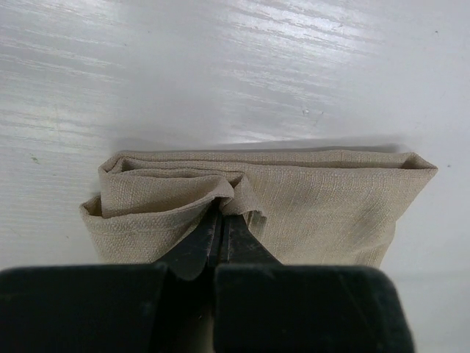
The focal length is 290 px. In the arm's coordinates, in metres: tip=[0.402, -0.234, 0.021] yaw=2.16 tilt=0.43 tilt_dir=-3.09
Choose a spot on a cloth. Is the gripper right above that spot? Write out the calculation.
Cloth: at (328, 206)
Where the gripper would land: (223, 206)
Offset right in the image ≈ 0.059 m
Offset up in the image ≈ -0.006 m
Image right, in the arm's axes = (cos(yaw), sin(yaw)) = (cos(2.16), sin(2.16)) = (-0.556, 0.831)
Image up, in the arm's axes = (-sin(yaw), cos(yaw)) = (-0.831, -0.556)
Move = offset right · image right + offset up · image up = 0.059 · (-0.556, 0.831) + (-0.006) · (-0.831, -0.556) = (-0.028, 0.052) m
Target = tip + move = (0.402, -0.234) + (-0.028, 0.052) = (0.374, -0.182) m
Length of the move = √((-0.028)² + 0.052²) = 0.059 m
Lined up (within 0.02 m)? 0.059 ≥ 0.02, so no
